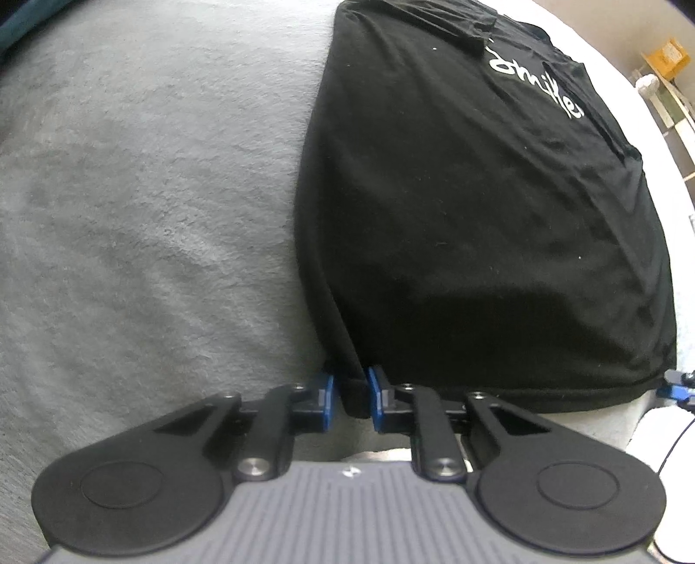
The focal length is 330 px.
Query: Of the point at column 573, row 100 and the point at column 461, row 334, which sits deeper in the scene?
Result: The point at column 573, row 100.
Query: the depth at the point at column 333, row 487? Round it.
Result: Depth: 2 inches.
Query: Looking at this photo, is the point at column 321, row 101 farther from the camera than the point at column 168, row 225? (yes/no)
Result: Yes.
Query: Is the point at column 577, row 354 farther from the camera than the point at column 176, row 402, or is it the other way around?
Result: The point at column 577, row 354.
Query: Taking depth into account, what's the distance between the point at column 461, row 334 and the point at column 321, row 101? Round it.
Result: That's roughly 6 inches.
